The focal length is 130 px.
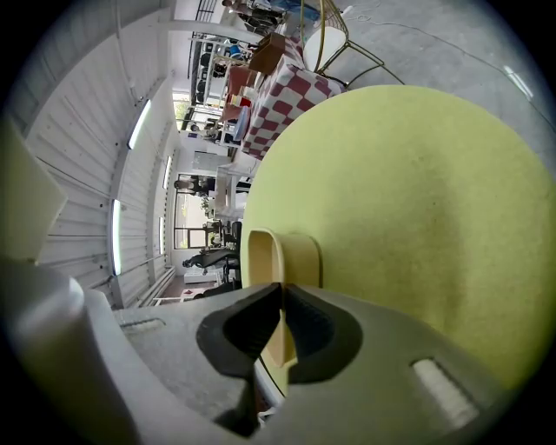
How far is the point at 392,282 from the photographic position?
7.3 cm

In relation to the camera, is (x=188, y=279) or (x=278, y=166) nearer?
(x=278, y=166)

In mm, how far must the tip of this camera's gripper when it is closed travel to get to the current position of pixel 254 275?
110

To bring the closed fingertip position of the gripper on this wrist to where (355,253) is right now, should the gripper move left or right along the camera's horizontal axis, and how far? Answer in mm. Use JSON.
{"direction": "right", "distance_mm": 71}

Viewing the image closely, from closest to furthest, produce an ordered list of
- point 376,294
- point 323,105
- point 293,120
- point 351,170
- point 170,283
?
point 376,294
point 351,170
point 323,105
point 293,120
point 170,283

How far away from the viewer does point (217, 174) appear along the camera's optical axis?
158.8cm

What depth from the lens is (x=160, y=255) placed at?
11.728 feet

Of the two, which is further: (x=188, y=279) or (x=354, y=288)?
(x=188, y=279)

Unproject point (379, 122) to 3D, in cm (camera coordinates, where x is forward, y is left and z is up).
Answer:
(7.7, -8.0, 8.0)

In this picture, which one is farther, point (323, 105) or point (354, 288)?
point (323, 105)

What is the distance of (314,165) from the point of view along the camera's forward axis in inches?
5.73

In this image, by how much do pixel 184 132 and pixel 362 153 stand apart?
288.76 inches

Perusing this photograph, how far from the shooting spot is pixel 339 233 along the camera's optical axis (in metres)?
0.119

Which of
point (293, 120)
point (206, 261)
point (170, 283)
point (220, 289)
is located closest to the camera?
point (293, 120)

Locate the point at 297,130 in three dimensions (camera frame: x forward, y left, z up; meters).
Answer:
(0.172, -0.025, 0.134)

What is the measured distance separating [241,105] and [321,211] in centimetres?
107.0

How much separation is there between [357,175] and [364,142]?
1.18 inches

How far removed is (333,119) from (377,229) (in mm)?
122

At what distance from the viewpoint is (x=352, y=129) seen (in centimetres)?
10.0

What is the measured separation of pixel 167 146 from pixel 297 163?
621.0cm

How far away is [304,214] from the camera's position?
0.163 metres

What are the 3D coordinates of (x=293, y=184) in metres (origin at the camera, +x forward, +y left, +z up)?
(0.184, -0.018, 0.052)

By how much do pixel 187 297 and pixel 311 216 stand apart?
3014 millimetres

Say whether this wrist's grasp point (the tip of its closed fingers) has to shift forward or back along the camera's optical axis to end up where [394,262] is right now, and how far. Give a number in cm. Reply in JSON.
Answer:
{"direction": "back", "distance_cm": 3.3}

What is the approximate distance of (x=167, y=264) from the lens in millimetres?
4359

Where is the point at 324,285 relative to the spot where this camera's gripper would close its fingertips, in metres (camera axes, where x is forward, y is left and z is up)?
(0.025, -0.054, -0.017)

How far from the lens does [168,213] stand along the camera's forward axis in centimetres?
462.3
